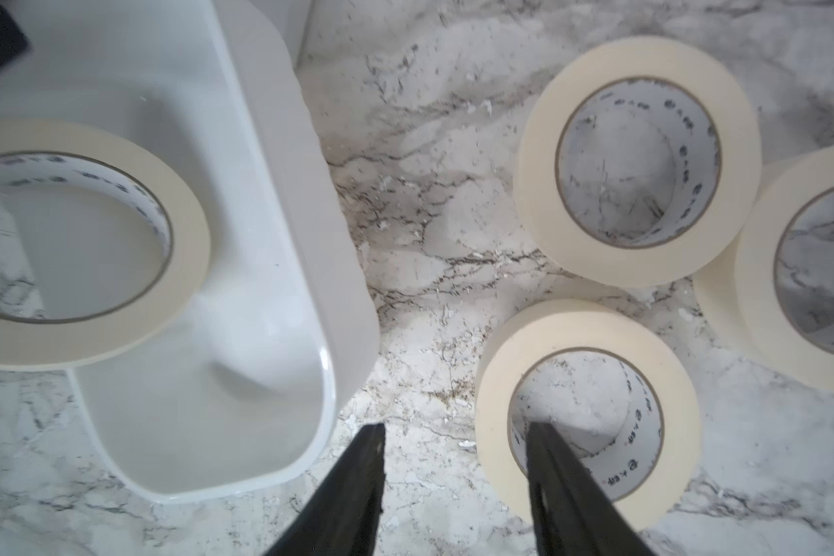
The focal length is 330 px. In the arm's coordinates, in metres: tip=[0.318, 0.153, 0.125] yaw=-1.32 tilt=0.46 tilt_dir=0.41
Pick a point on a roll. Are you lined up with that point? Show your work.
Roll: at (654, 78)
Spot straight below the gripper: (462, 341)
Error right in the picture: about 0.095 m
Error up in the picture: about 0.135 m
Picture right, in the arm's axes = (cos(yaw), sin(yaw)) = (cos(-1.32), sin(-1.32)) = (0.248, -0.969)
Picture up, in the arm's axes = (-sin(yaw), cos(yaw)) = (0.969, 0.248)
Move = error right * picture right + error up * picture up = 0.095 * (0.248, -0.969) + 0.135 * (0.969, 0.248) = (0.154, -0.059) m
Goal = tip + move = (0.318, 0.153) + (0.154, -0.059) = (0.472, 0.094) m
Length of the move = sqrt(0.154^2 + (-0.059)^2) = 0.165 m
Lined up (within 0.02 m)? 0.165 >= 0.02, so no
